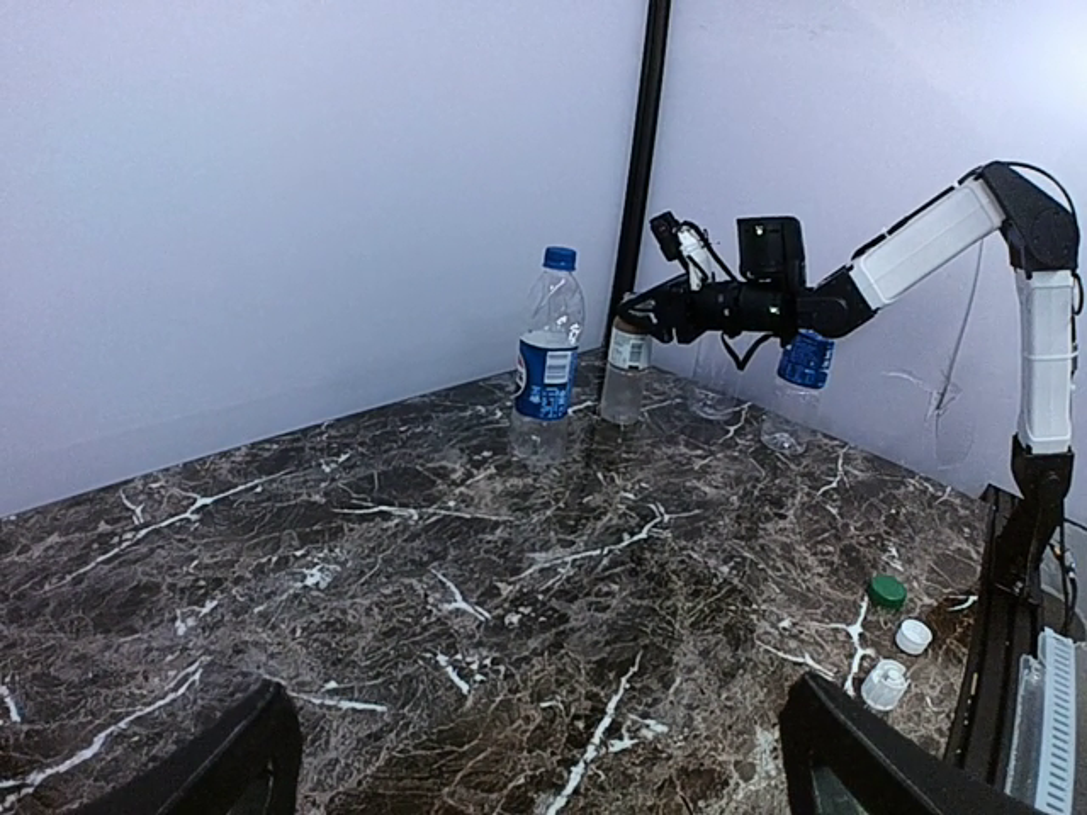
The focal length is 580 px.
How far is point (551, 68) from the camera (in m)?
0.773
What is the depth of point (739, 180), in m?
0.885
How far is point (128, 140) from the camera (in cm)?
42.2
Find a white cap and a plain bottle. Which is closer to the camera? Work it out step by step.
White cap: at (885, 686), depth ≈ 33.4 cm
Plain bottle: at (549, 340), depth ≈ 56.1 cm
Depths: 33.4 < 56.1
Closer: white cap
